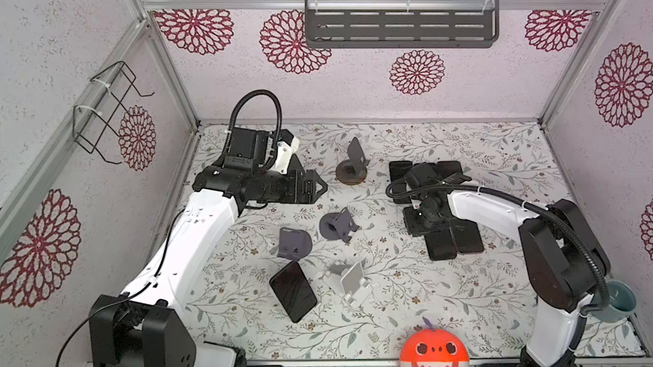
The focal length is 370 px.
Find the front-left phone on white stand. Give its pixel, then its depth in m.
(292, 290), 1.041 m
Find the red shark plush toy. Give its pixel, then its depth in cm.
(435, 360), 70.7 cm
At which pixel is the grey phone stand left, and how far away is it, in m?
(295, 245), 0.906 m
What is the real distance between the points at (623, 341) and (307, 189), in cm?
76.6
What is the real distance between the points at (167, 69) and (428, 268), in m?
0.913
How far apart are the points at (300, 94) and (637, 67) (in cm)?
90.9
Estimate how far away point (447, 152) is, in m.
1.159
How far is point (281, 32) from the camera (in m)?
1.034
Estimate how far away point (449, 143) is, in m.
1.185
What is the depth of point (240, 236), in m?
0.974
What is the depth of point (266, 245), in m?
0.956
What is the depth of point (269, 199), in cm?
70.1
